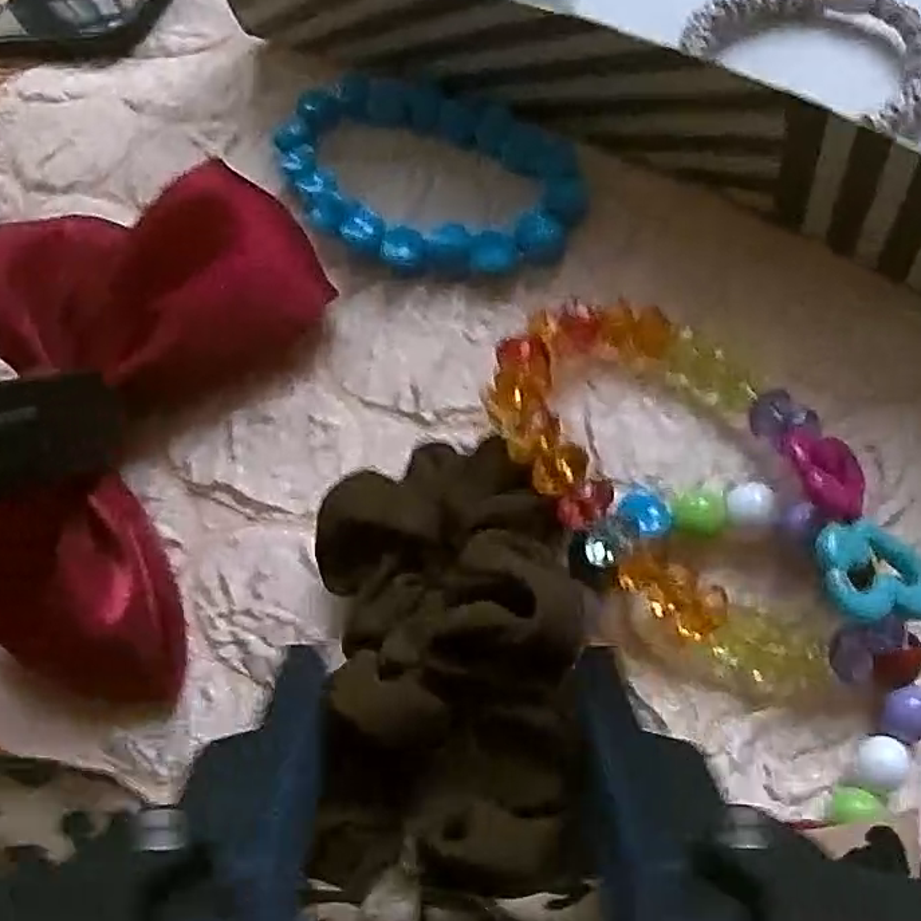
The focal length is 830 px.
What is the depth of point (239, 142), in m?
0.181
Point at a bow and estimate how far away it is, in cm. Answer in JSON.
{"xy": [191, 300], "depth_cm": 15.2}
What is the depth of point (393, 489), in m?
0.128
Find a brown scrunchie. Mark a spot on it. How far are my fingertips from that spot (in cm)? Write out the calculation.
Where the fingertips would meet: at (440, 685), depth: about 12.9 cm
Brown scrunchie: at (451, 724), depth: about 10.7 cm
Forward = object depth - fingertip depth = 10.7 - 12.9 = -2.2 cm
Right of the fingertips: about 0.1 cm
Down from the fingertips: about -0.1 cm
Straight-line distance = sqrt(forward^2 + right^2 + down^2) = sqrt((-2.2)^2 + 0.1^2 + (-0.1)^2) = 2.2 cm
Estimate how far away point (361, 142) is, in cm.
17.3
